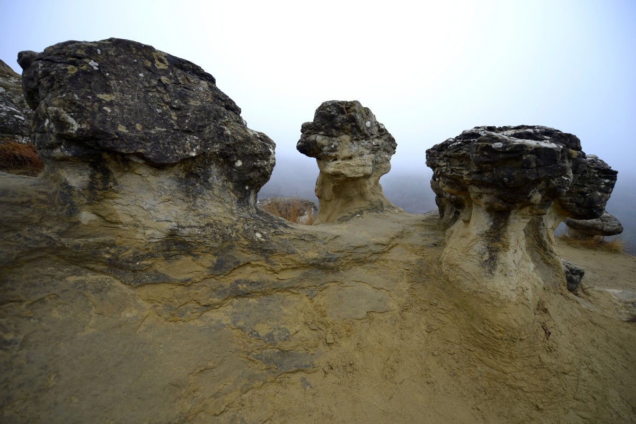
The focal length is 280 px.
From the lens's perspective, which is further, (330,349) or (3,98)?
(3,98)

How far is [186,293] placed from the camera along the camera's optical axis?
189 centimetres

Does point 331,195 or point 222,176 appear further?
point 331,195

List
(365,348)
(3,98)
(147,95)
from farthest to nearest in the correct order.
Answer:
(3,98) > (365,348) > (147,95)

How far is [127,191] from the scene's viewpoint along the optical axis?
1.82m

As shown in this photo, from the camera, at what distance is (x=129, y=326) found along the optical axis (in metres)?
1.67

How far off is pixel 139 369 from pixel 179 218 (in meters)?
0.90

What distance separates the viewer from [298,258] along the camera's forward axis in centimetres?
228

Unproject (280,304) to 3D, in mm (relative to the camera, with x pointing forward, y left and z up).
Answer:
(2139, 286, -697)

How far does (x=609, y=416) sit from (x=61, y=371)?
352 cm

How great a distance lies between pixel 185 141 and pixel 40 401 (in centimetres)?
154

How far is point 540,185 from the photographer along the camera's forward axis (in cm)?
210

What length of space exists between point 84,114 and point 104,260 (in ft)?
2.82

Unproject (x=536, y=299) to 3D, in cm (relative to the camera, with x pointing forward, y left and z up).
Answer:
(241, -186, -74)

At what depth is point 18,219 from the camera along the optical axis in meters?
1.56

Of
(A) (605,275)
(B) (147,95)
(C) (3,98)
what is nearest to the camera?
(B) (147,95)

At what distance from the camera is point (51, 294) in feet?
5.11

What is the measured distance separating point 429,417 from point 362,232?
5.20ft

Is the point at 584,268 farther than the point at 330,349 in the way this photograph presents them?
Yes

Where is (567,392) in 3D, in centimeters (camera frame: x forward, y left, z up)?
(212, -186, -135)

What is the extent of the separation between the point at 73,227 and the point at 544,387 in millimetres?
3398

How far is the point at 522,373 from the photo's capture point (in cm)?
216

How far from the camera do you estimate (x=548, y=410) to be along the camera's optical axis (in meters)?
2.05
